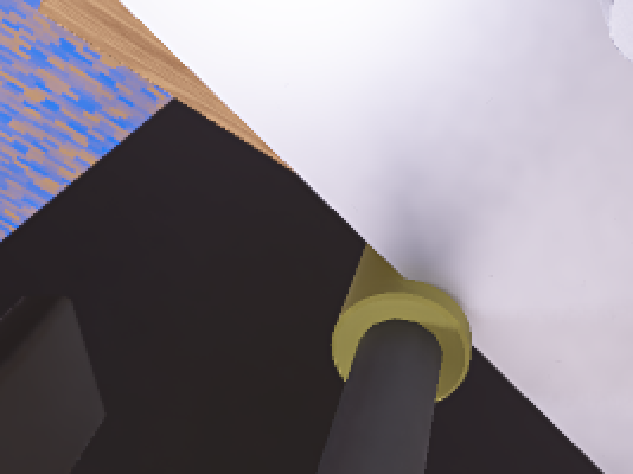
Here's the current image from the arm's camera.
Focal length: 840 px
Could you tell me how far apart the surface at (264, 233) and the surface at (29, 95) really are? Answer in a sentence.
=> In the real scene, the surface at (264, 233) and the surface at (29, 95) are separated by 0.697 m, point to point.
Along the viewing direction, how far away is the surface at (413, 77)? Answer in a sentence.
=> Looking through the camera, the surface at (413, 77) is about 0.477 m away.
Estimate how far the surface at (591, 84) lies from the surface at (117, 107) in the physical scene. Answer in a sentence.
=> The surface at (117, 107) and the surface at (591, 84) sit about 1.166 m from each other.
